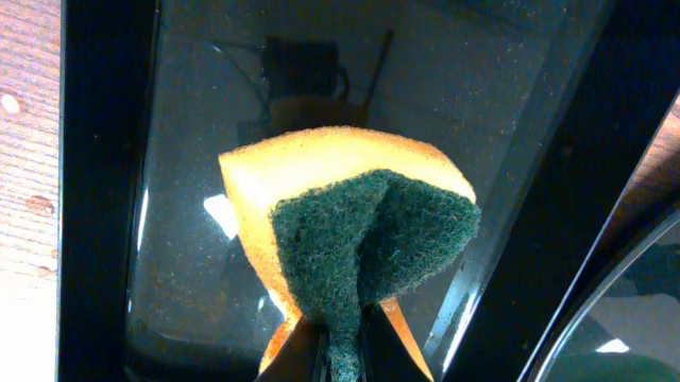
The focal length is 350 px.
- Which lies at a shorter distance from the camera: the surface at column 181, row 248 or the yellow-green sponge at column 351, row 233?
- The yellow-green sponge at column 351, row 233, by the look of it.
